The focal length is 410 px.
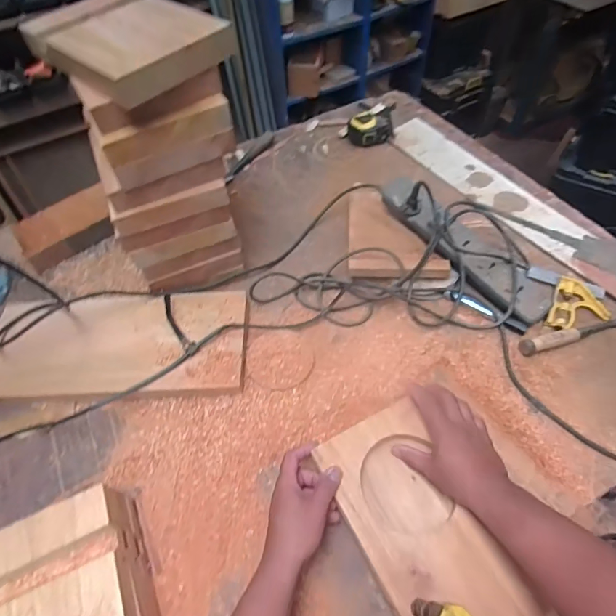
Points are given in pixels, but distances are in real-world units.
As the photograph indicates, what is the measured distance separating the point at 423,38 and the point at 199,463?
7.062 feet

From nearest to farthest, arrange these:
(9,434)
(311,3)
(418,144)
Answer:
(9,434)
(418,144)
(311,3)

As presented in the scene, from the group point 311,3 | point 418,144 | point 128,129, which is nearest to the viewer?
point 128,129

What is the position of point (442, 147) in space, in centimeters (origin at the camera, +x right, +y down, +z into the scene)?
(30.9, -37.3, 95.2)

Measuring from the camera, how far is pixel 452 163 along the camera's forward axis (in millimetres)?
921

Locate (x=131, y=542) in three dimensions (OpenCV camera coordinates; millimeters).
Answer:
(-210, 278, 478)

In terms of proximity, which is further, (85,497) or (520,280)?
(520,280)

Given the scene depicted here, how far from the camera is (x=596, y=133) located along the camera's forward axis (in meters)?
1.739

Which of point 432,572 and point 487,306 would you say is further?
point 487,306

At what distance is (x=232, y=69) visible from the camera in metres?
1.630

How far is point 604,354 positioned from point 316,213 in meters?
0.553

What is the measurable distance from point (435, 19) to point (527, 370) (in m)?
1.917

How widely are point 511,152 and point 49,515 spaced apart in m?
2.663

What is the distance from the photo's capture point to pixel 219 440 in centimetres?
58.7

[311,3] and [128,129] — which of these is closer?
[128,129]

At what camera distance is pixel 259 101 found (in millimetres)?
1757

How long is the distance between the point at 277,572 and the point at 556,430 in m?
0.421

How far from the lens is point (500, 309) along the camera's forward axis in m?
0.673

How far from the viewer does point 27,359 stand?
0.625m

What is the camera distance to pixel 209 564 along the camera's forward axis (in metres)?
0.502

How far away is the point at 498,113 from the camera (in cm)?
239.0

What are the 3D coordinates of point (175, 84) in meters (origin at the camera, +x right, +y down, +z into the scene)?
(-0.164, -0.275, 0.491)

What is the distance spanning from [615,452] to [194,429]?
575 mm
